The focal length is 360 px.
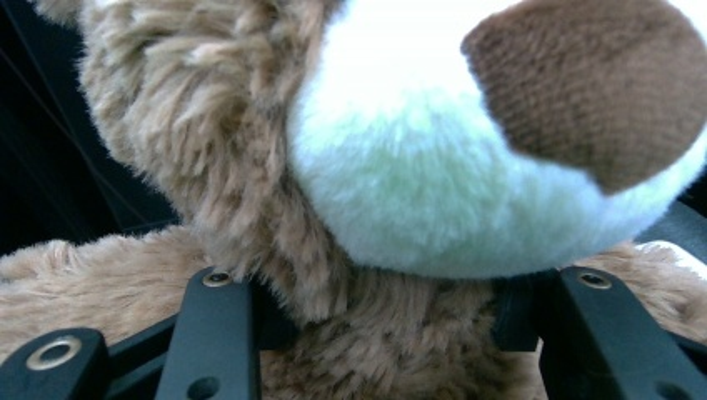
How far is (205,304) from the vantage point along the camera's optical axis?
6.6 cm

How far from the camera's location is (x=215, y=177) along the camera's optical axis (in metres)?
0.061

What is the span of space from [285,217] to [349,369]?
3.6 cm

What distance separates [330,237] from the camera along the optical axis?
0.067 meters

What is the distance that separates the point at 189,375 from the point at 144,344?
0.018 m

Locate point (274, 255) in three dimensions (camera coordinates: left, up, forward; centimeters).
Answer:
(1.5, -1.0, 6.7)

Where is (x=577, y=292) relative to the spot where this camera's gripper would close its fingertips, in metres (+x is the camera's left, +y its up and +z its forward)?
(-0.032, -0.010, -0.047)

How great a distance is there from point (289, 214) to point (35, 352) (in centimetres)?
4.4

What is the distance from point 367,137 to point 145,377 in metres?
0.055

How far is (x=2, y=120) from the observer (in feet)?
3.085

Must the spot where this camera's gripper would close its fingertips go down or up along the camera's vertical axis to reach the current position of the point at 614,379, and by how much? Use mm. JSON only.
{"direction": "down", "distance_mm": 18}

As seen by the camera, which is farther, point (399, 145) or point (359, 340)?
point (359, 340)

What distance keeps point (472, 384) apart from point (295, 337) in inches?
1.56

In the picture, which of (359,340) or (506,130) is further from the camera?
(359,340)

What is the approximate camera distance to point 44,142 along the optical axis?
105.3cm

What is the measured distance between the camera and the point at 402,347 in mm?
75

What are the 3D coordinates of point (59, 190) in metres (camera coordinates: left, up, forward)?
(0.901, 0.029, 1.098)

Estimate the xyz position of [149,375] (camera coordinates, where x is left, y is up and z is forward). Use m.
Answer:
(0.035, -0.030, 0.061)

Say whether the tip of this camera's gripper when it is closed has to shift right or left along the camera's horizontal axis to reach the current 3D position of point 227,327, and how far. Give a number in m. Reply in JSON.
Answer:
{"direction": "left", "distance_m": 0.031}

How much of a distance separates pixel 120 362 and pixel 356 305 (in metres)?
0.042

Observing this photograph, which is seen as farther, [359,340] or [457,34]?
[359,340]

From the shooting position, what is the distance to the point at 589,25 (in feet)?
0.156

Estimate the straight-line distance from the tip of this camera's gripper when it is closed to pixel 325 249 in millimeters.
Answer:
50

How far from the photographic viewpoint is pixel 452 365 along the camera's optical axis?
0.077m

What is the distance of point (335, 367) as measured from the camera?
2.96 inches
